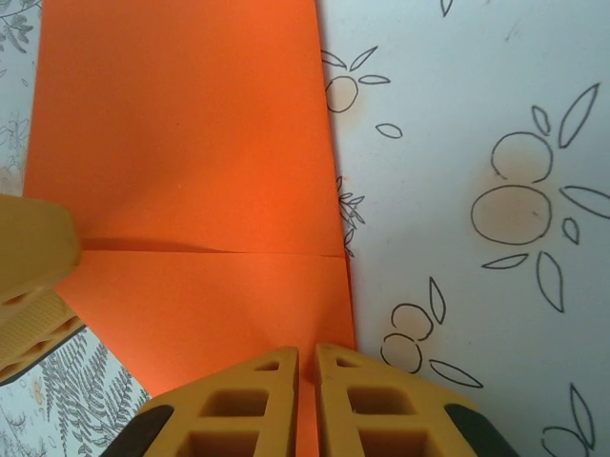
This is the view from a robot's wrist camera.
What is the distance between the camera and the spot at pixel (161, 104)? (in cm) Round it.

Along the camera's viewing axis, the spot at pixel (161, 104) is 11 centimetres out.

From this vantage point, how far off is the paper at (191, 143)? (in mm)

From the viewpoint of this photo, the paper at (191, 143) is 106 millimetres away.

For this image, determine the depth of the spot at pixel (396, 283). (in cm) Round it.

The camera is separated from the spot at pixel (396, 283) by 8 centimetres.

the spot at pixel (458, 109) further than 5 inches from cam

No.

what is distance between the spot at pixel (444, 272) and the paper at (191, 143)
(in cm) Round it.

distance from the spot at pixel (444, 272) to the paper at (191, 143) is roughly 8 centimetres

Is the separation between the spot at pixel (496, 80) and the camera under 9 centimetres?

Yes.

